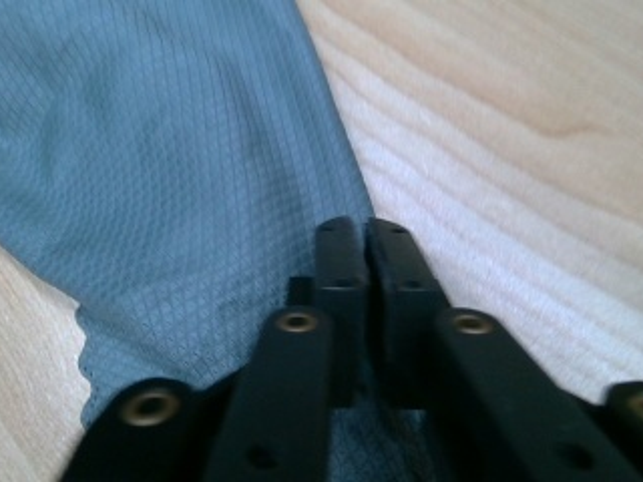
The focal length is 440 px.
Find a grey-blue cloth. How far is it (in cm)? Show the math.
Location: (135, 145)
Opposite edges: (6, 246), (305, 35)
Span in pixels = sqrt((305 - 6)^2 + (246 - 35)^2) = 366 px
Real span ≈ 10.3 cm
Depth = focal length * real span / span in pixels = 440 * 10.3 / 366 = 12.4 cm
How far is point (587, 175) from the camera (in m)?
0.126
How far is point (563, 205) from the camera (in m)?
0.123
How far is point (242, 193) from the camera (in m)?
0.110
